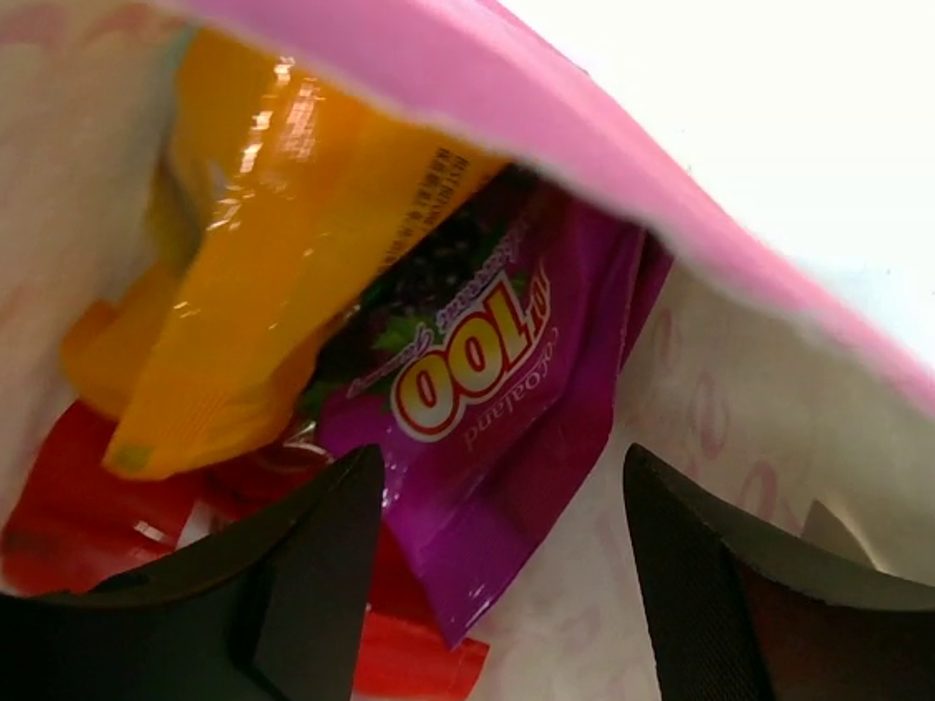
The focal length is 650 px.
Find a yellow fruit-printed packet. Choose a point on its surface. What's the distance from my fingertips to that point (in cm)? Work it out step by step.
Where the fingertips would meet: pixel (499, 450), depth ~ 14.9 cm
Yellow fruit-printed packet: pixel (317, 188), depth ~ 13.5 cm
Ahead = object depth - fingertip depth = 13.5 - 14.9 = -1.4 cm
Right of the fingertips ~ -3.8 cm
Down from the fingertips ~ -5.6 cm
Distance = sqrt(ahead**2 + right**2 + down**2) = sqrt((-1.4)**2 + (-3.8)**2 + (-5.6)**2) = 6.9 cm
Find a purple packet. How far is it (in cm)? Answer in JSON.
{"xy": [479, 357], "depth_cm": 18.8}
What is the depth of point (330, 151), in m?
0.133
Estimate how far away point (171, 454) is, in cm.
15.1
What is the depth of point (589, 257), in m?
0.187
